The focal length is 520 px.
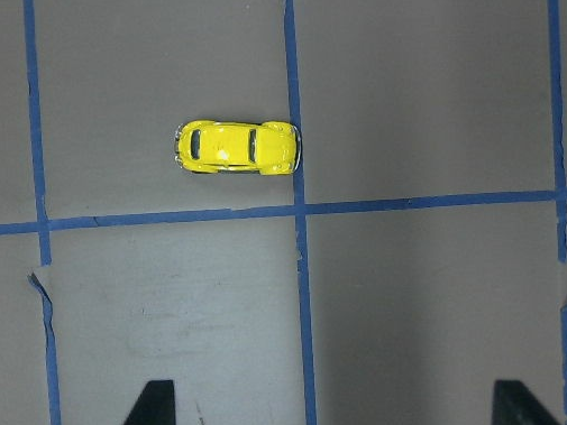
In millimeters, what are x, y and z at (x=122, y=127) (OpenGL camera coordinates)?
(-149, 79, -482)

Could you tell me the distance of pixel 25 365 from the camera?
1.624 feet

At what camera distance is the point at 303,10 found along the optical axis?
47.2 centimetres

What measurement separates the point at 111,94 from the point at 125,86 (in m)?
0.014

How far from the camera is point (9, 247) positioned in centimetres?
49.0

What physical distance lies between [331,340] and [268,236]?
11.4 cm

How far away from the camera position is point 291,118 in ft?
1.570

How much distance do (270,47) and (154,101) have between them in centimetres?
11.8

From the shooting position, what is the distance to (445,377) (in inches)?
19.10

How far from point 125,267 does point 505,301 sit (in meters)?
0.355

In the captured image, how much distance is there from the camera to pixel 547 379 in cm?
48.3

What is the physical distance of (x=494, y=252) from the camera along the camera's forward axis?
1.569ft

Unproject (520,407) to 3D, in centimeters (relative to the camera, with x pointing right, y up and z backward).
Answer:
(5.9, -4.9, -12.9)

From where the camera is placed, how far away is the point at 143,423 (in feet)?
0.400

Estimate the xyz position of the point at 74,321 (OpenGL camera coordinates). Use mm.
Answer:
(-196, -102, -492)

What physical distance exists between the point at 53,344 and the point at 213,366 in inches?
6.00

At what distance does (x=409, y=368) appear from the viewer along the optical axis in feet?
1.593

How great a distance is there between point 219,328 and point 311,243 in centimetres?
11.7
